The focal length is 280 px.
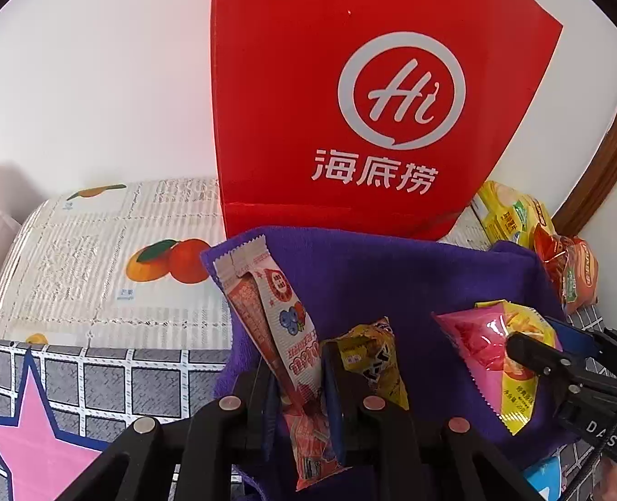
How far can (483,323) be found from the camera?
0.513ft

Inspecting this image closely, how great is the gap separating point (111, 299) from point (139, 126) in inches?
7.10

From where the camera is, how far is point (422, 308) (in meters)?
0.226

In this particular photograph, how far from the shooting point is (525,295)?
0.245 meters

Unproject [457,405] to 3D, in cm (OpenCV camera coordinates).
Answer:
(12.0, 11.9, 17.5)

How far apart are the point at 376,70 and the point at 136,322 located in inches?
9.34

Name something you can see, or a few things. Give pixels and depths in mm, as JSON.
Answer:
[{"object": "snack bar", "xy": [287, 327], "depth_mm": 91}]

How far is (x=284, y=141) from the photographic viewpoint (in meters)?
0.170

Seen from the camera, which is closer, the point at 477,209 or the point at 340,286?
the point at 340,286

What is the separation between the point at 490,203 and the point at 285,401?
14.19 inches

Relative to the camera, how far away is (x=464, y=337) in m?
0.162

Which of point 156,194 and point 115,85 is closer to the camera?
point 115,85

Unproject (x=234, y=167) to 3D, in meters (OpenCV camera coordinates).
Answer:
(-0.050, -0.058, 0.182)

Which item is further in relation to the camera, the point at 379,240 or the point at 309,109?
the point at 379,240

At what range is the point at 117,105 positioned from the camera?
210mm

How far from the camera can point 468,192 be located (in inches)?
8.56

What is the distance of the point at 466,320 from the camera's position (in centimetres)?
16.4

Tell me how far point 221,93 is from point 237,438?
0.535 feet
